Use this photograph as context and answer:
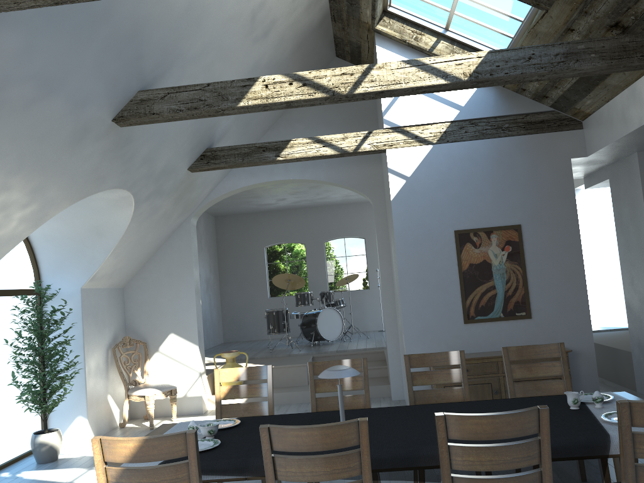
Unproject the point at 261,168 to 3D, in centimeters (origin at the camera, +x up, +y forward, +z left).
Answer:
(103, 782, 85)

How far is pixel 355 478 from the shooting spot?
2.73 meters

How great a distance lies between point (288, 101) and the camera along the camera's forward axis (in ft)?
14.9

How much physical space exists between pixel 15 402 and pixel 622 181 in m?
7.34

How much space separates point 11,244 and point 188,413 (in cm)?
377

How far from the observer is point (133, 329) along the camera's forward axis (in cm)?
778

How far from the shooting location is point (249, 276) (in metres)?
12.9

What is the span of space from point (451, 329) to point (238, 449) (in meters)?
3.71

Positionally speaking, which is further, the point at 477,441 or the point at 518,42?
the point at 518,42

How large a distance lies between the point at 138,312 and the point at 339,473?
605 cm

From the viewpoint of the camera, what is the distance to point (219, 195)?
7.83m

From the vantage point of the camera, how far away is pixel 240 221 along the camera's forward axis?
13048mm

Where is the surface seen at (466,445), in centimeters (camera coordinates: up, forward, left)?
(-85, 232, -60)

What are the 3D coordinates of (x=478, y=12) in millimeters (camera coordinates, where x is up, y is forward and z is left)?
(2342, 5697, -1596)

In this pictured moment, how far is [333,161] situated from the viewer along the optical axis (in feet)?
25.4

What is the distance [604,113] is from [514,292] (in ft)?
6.81

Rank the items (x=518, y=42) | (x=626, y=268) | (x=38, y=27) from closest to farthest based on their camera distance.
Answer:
(x=38, y=27)
(x=518, y=42)
(x=626, y=268)

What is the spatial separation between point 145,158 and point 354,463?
4140 mm

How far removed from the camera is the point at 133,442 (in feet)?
7.84

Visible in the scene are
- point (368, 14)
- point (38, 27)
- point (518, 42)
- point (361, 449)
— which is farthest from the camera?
point (368, 14)

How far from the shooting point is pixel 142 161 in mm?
5586

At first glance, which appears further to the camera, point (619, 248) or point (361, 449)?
point (619, 248)
